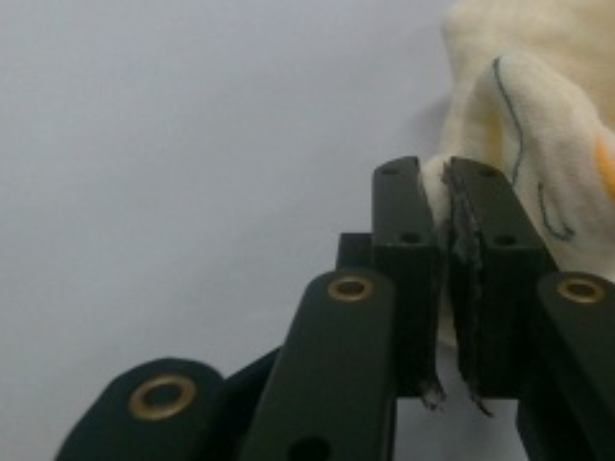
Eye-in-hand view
Input: Quick one: depth of pixel (539, 354)?
A) 0.036 m
B) 0.017 m
C) 0.073 m
Output: C
Input: Say the depth of pixel (306, 208).
A) 0.128 m
B) 0.206 m
Output: A
Input: Estimate the distance between the camera and pixel (444, 129).
A) 0.029 m
B) 0.126 m
C) 0.061 m
Output: B
Input: Which one is more in the foreground, pixel (34, 321) or pixel (3, 37)?
A) pixel (34, 321)
B) pixel (3, 37)
Output: A
Input: how far away is pixel (80, 167) from the camera in this shot
A) 0.069 m
B) 0.035 m
C) 0.137 m
D) 0.271 m
Output: C
Input: How far from the camera would you say pixel (29, 411) is?
A) 0.113 m
B) 0.067 m
C) 0.039 m
Output: A
Input: Between pixel (29, 411) and pixel (80, 167), how far is it?
A) 0.054 m
B) 0.016 m
C) 0.029 m
D) 0.098 m
Output: A
